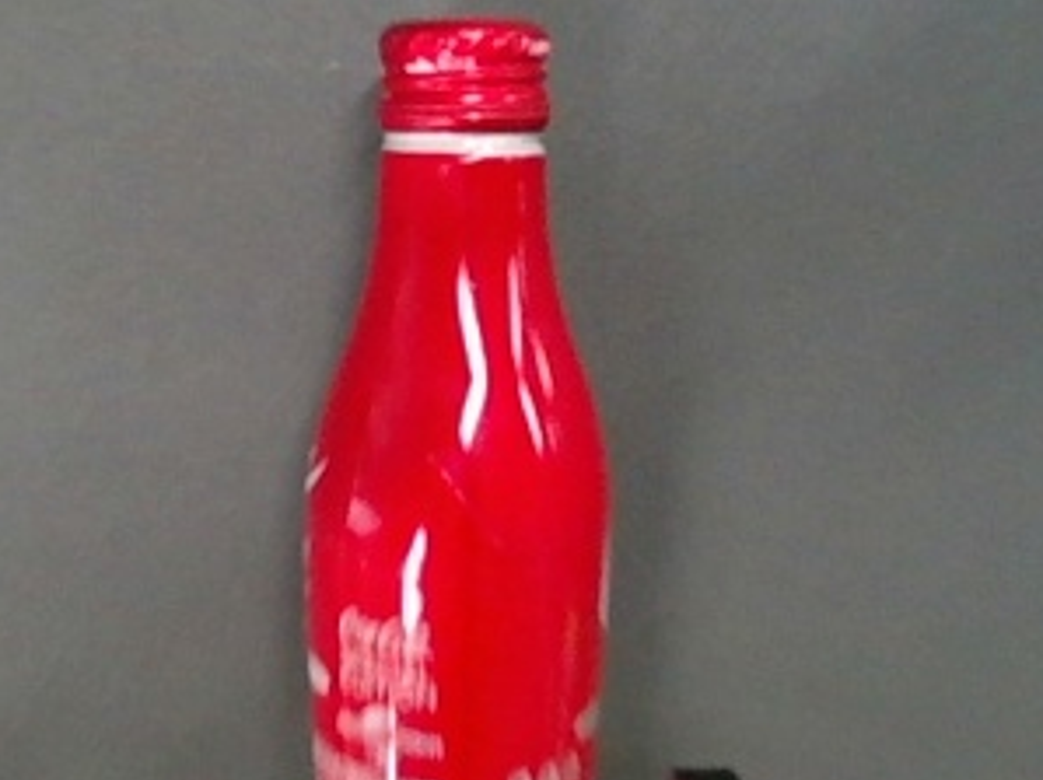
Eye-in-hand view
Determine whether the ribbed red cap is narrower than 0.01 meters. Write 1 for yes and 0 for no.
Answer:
0
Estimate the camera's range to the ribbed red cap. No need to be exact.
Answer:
Estimated at 0.20 meters.
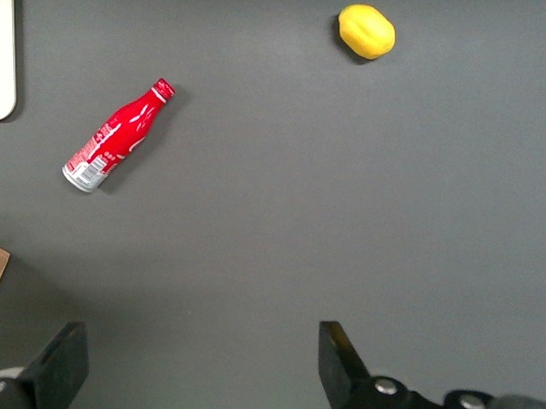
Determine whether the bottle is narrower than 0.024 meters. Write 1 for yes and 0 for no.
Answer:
0
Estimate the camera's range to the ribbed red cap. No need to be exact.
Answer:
Estimated at 0.52 meters.
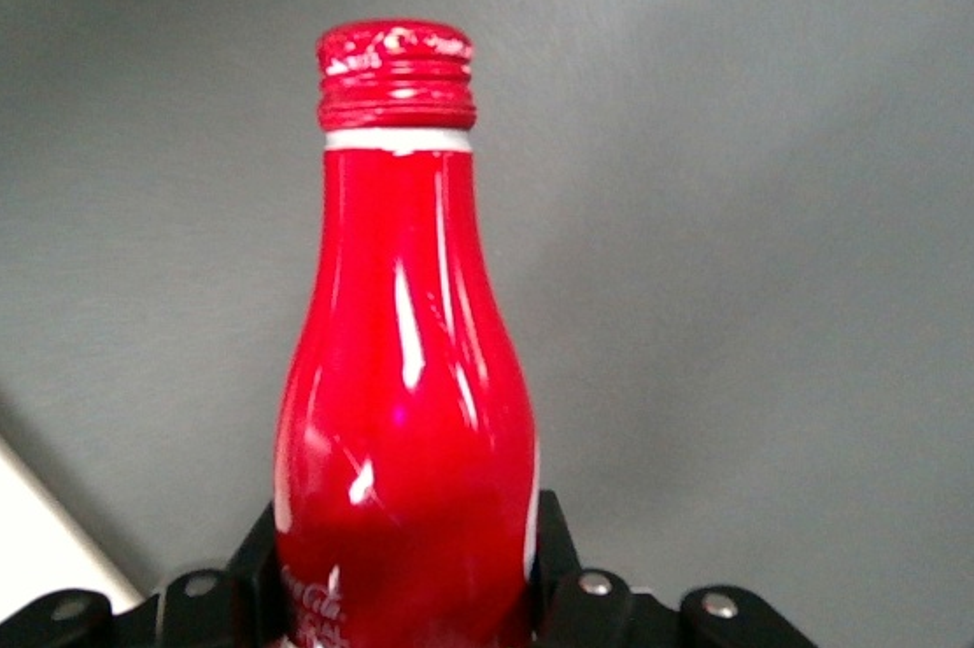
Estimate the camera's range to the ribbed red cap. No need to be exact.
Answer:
Estimated at 0.10 meters.
